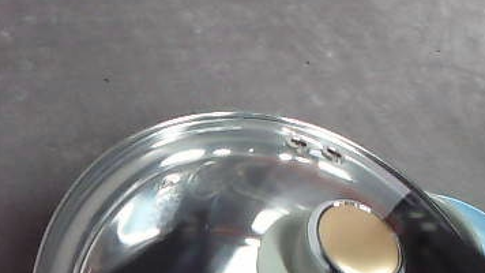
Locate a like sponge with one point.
I can't see the like sponge here.
